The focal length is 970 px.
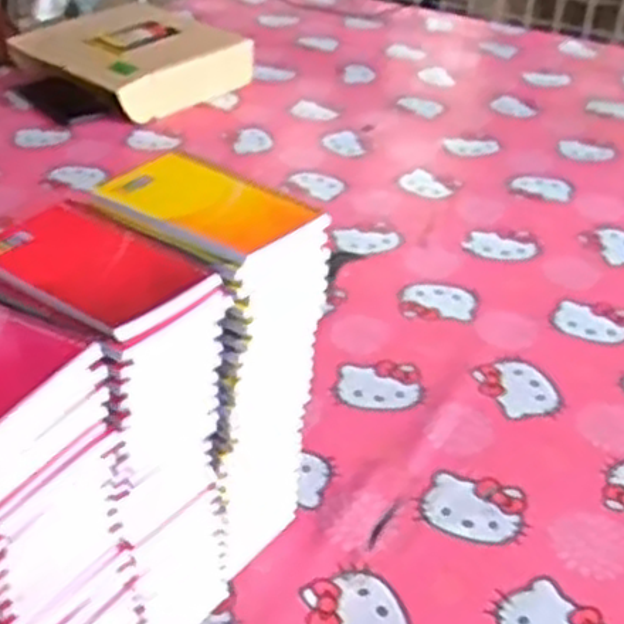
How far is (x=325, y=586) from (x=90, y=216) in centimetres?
33.7

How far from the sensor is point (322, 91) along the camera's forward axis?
159.0 centimetres

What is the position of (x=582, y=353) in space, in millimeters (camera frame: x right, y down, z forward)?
(274, 43, 1012)

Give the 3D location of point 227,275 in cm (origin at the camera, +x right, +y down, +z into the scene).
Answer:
(-4.9, -2.1, 56.4)

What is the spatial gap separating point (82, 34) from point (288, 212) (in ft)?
3.364

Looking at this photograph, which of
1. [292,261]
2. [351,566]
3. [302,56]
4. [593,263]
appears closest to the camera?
[292,261]

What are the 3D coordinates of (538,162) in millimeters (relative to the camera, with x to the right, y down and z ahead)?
(318, -211, 1406)

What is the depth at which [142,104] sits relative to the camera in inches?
56.11

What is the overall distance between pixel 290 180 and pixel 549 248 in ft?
1.135

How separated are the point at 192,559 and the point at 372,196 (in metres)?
0.721

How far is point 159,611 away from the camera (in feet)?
2.099

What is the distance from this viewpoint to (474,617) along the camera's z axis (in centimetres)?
72.4

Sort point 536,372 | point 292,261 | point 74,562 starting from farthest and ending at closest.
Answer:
1. point 536,372
2. point 292,261
3. point 74,562

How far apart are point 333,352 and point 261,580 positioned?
1.043ft

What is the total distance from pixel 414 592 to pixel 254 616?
0.124m

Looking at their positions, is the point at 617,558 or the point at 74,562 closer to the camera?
the point at 74,562

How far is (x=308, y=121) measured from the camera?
1.511 m

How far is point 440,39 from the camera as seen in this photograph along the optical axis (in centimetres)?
188.9

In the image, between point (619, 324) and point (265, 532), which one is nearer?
point (265, 532)

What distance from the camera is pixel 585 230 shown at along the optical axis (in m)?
1.249

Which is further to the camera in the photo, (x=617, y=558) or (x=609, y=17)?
(x=609, y=17)

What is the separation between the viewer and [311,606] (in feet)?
2.362

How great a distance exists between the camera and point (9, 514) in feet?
1.492
